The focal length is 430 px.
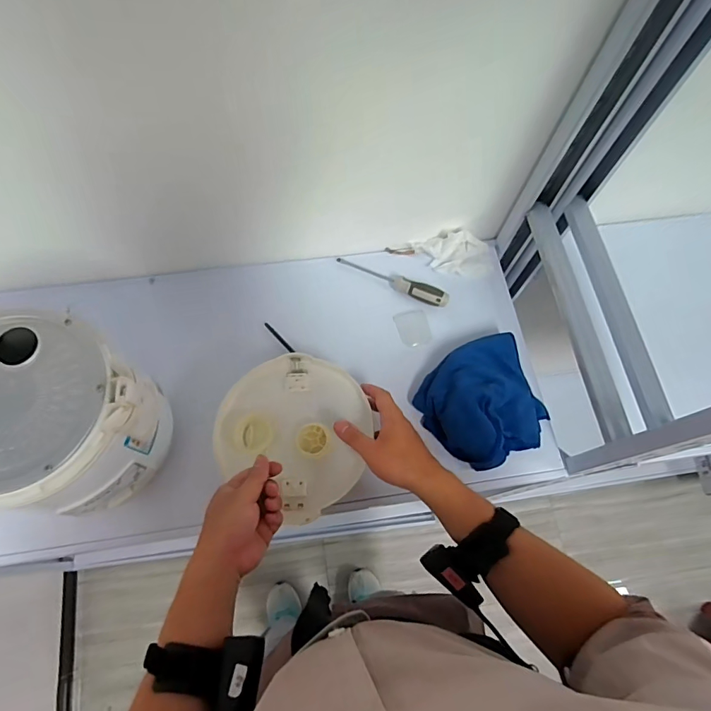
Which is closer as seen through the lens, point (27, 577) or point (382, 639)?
point (382, 639)

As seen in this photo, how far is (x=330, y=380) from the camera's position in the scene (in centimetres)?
58.6

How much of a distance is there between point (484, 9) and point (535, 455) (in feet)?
1.894

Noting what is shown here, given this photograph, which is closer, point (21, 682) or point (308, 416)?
point (308, 416)

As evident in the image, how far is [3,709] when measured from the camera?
975 millimetres

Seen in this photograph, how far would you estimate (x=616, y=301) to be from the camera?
0.613m

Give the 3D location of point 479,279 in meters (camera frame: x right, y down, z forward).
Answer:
(0.202, -0.121, 0.730)

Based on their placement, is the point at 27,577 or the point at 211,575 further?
the point at 27,577

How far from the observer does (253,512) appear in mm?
442

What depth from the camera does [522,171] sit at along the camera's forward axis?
65.8 centimetres

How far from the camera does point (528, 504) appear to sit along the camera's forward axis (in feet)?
5.109

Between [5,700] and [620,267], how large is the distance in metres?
1.656

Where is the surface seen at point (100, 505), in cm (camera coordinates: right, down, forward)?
(-30.4, 18.0, 48.5)

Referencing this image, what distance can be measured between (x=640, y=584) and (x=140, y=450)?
74.36 inches

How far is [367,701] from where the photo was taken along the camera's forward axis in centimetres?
26.7

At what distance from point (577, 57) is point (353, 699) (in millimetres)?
666

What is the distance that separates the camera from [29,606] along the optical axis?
111.6 centimetres

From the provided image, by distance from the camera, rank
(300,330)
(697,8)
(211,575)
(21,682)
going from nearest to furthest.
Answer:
(211,575) → (697,8) → (300,330) → (21,682)

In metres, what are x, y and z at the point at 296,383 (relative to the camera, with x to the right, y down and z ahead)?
(-0.082, 0.041, 0.590)

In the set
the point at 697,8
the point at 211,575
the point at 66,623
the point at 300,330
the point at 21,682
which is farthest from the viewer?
the point at 66,623

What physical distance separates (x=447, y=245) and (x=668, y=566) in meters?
1.623

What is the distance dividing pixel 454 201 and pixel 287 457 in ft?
1.656

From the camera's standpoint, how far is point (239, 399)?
0.579 m
